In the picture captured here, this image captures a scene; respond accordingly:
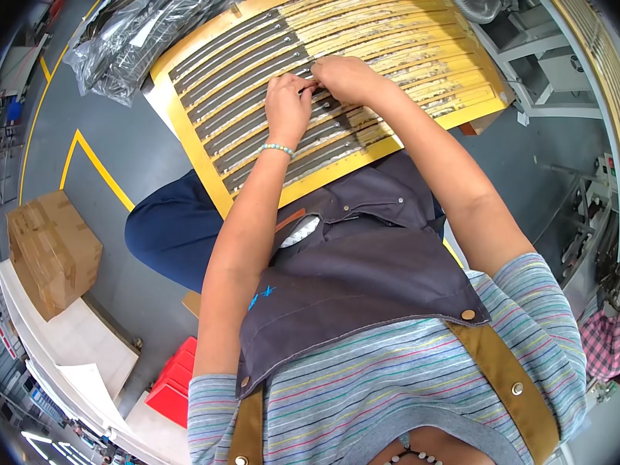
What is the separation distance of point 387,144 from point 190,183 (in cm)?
41.4

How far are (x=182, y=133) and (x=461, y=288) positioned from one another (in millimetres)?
513

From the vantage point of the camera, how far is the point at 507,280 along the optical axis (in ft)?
0.589

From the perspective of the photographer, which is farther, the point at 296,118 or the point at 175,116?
the point at 175,116

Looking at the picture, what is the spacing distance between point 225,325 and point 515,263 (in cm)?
31.9

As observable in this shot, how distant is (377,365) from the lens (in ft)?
0.538

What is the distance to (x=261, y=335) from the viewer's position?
0.178 metres

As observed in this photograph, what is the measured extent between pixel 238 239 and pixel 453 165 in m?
0.296

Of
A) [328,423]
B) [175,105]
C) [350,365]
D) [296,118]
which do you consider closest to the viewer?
[328,423]

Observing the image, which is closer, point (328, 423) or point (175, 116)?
point (328, 423)

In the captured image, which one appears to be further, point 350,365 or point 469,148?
point 469,148

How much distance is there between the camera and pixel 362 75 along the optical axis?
0.283 m

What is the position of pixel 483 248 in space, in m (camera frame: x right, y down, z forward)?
(0.204, 0.017, 0.227)

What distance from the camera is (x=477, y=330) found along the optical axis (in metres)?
0.146

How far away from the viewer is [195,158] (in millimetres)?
414

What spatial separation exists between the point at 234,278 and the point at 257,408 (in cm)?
15.6

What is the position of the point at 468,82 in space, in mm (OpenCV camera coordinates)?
(333, -326, 350)

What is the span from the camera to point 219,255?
285mm

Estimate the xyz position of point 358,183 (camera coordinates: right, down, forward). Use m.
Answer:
(0.089, -0.090, 0.428)

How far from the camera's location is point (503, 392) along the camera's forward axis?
4.10 inches

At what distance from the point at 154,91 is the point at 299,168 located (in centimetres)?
38.3

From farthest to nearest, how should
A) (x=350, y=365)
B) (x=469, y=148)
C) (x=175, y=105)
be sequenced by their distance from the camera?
(x=469, y=148) → (x=175, y=105) → (x=350, y=365)

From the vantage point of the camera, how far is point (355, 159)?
0.419 meters
